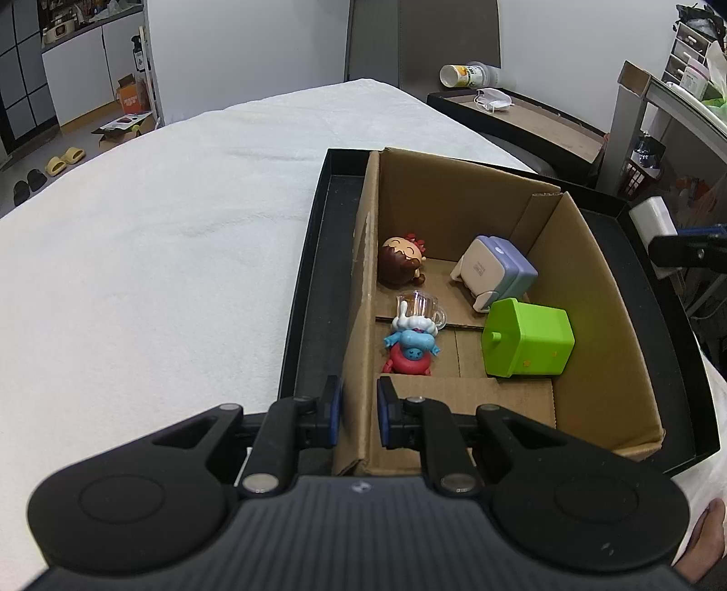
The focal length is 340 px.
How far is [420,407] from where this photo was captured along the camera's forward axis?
0.101 metres

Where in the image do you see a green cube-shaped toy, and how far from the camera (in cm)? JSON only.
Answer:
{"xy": [527, 338], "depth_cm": 19.7}

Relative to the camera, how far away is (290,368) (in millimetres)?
212

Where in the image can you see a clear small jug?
(420, 309)

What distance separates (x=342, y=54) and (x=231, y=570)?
74.41 inches

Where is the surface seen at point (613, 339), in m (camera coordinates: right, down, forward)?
(0.155, 0.021, 0.164)

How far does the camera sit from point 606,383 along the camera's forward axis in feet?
0.537

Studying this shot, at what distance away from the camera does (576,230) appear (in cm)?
20.8

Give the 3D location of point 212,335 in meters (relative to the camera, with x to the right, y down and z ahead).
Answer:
(-0.114, 0.024, 0.245)

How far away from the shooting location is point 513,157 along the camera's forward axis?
45.9cm

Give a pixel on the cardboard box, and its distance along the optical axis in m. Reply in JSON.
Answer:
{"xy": [364, 282], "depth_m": 0.148}

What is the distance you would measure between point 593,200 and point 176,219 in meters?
0.532

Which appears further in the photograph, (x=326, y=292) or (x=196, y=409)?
(x=326, y=292)

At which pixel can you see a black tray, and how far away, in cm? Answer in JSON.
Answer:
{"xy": [305, 291], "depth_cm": 26.1}

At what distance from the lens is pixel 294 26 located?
1148 millimetres

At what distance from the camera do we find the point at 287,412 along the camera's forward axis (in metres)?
0.093

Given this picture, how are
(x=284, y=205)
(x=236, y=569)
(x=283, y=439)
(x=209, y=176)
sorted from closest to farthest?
(x=236, y=569), (x=283, y=439), (x=284, y=205), (x=209, y=176)

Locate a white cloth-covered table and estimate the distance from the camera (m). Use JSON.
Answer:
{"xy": [159, 236], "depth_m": 0.310}

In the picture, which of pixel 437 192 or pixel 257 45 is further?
pixel 257 45

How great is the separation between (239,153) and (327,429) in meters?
0.434

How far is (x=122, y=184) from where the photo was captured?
1.221ft

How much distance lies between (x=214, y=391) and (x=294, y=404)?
14.7 cm

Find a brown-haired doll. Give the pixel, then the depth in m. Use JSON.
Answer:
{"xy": [402, 266], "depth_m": 0.249}
